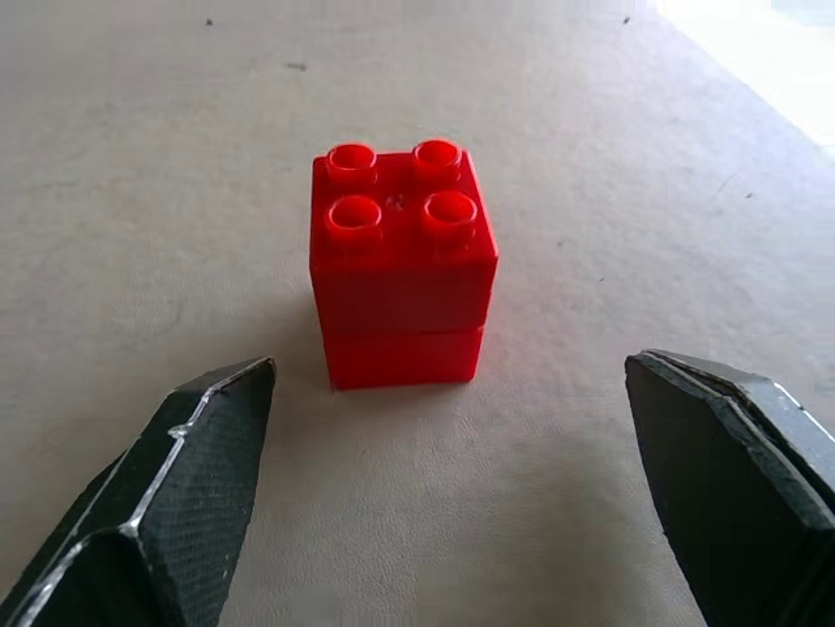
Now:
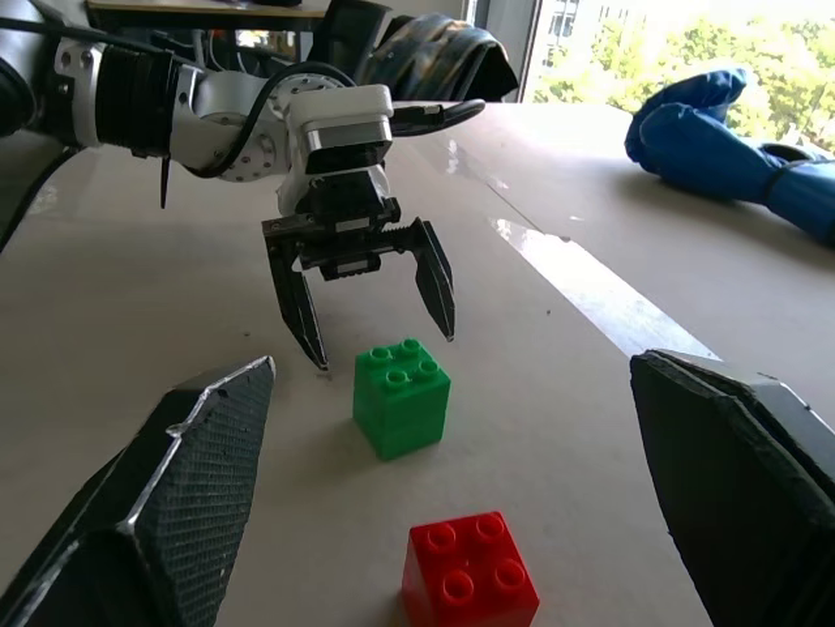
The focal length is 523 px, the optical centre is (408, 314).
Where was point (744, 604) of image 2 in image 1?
on the gripper
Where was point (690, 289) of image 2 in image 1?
out of view
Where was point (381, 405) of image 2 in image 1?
moved
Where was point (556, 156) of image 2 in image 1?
out of view
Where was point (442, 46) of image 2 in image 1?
out of view
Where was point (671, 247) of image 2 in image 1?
out of view
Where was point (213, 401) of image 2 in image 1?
on the gripper
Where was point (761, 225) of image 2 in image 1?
out of view
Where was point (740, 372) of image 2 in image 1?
on the gripper
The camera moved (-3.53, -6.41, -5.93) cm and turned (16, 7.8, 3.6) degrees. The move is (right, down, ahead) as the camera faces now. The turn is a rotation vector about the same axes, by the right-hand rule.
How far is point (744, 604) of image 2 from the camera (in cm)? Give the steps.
Same point in image 1: it moves with the camera, so can't triangulate
Depth by eye ≈ 6.6 cm
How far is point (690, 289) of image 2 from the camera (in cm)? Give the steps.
Same point in image 1: out of view, so can't triangulate
Depth by eye ≈ 38.6 cm
